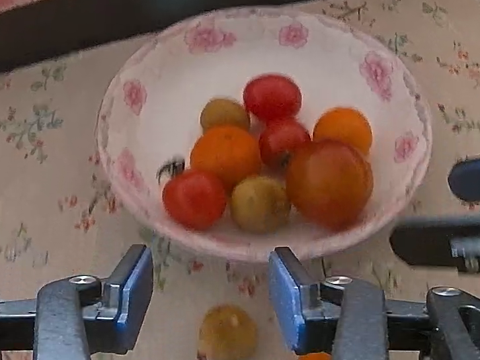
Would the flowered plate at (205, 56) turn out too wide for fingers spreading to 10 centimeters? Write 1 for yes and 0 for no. 1
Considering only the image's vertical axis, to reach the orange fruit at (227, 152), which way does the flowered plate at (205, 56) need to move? down
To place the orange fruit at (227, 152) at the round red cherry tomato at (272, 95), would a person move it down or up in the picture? up
